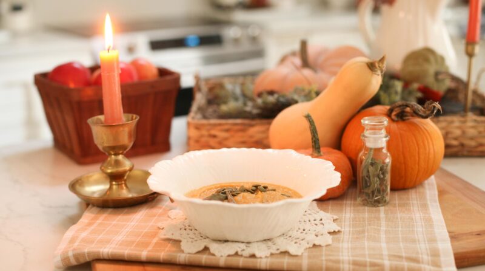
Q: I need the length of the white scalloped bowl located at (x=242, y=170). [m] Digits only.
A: 0.194
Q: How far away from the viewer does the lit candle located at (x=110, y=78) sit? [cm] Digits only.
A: 104.2
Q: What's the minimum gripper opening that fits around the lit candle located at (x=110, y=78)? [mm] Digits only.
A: 19
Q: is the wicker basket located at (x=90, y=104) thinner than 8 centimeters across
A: No.
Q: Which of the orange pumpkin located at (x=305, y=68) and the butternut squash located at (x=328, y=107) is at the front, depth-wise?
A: butternut squash
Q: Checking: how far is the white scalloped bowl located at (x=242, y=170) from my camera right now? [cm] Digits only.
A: 103.0
